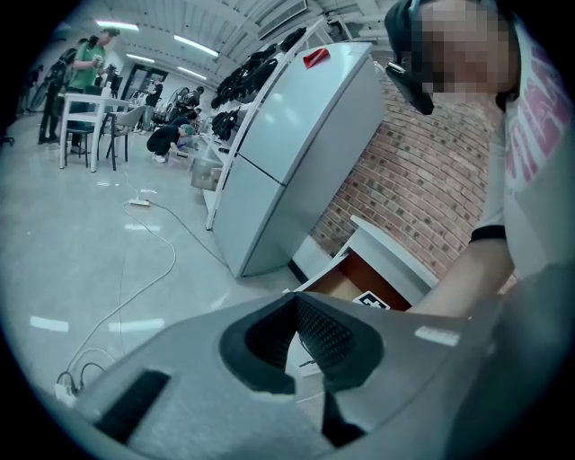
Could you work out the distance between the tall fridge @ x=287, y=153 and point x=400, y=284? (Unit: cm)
Approx. 63.3 centimetres.
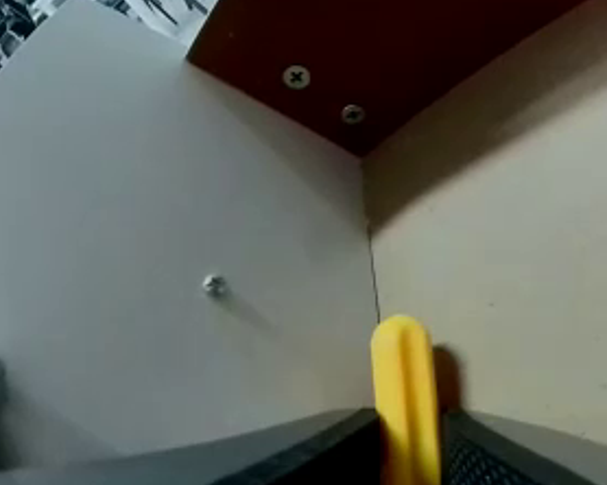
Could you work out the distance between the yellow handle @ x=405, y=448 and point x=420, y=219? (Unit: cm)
Approx. 8.6 centimetres.
